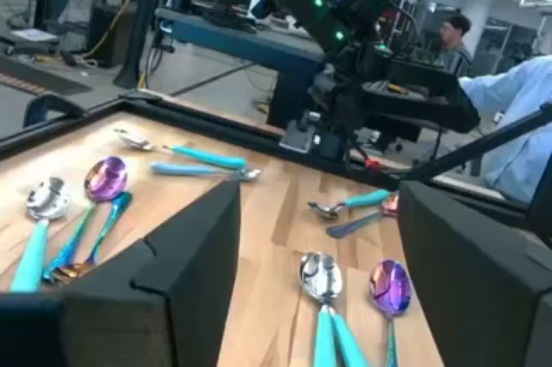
Prompt: With a depth crop keeping only points closer than some threshold, which of the teal handle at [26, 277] or the iridescent purple spoon at [108, 177] could be kept while the other is removed?
A: the iridescent purple spoon
B: the teal handle
Response: B

Prompt: If you scanned the image starting at its left edge, which would you reach last, the teal handle or the silver spoon at [318, 271]?
A: the teal handle
B: the silver spoon
Response: B

Prompt: Seen from the wrist camera, if the arm fetches the teal handle and brings it back to the gripper's starting point, is the trip out a move to the left?
A: no
B: yes
Response: B

Prompt: Pulled directly away from the camera, would the teal handle lead the way ahead of the iridescent purple spoon at [108, 177]?
A: no
B: yes
Response: A

Prompt: If the iridescent purple spoon at [108, 177] and the silver spoon at [318, 271] swapped places, on which side of the silver spoon at [318, 271] would the iridescent purple spoon at [108, 177] then be in the image, right or left?
A: right
B: left
Response: A

Prompt: If this photo were flipped upside down, would the teal handle appear above the iridescent purple spoon at [108, 177]?
A: no
B: yes
Response: B

